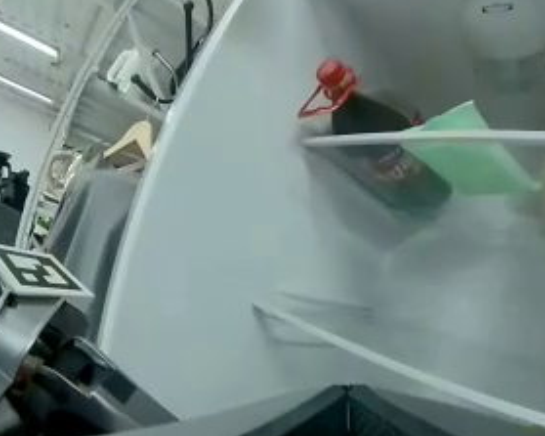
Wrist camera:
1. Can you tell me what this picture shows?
It shows the white interior of what looks like a fridge, with a dark red-capped bottle and a pale green item by a clear shelf, and part of a cluttered room on the left.
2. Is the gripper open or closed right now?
It's hard to tell from this view.
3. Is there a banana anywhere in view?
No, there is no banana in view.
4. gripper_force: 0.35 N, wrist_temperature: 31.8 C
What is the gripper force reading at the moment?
0.35 N
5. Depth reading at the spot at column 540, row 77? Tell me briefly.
Looks like 280 mm.
